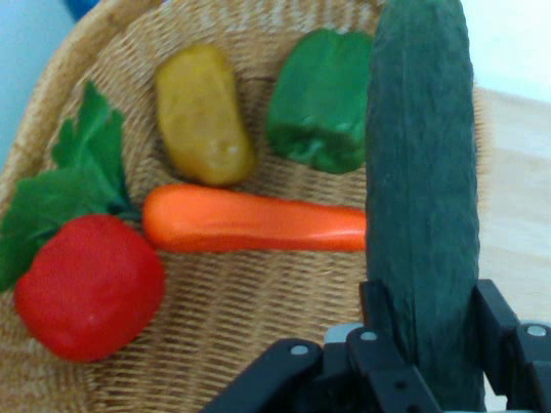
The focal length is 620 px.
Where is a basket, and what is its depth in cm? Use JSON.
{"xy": [235, 328], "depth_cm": 39.4}
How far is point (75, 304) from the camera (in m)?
0.33
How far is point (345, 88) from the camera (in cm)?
36.5
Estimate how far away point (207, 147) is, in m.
0.37
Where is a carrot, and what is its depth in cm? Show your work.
Pixel: (245, 220)
Edges: (254, 196), (254, 250)
Apparent size = 250 - 196 = 54 px
Physical size: about 3.5 cm
Depth = focal length * physical size / apparent size = 620 * 3.5 / 54 = 40.2 cm
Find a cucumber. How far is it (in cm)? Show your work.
Pixel: (422, 194)
Edges: (365, 207), (476, 204)
Apparent size = sqrt((476 - 365)^2 + (207 - 204)^2) = 111 px
Physical size: about 3.1 cm
Depth = focal length * physical size / apparent size = 620 * 3.1 / 111 = 17.3 cm
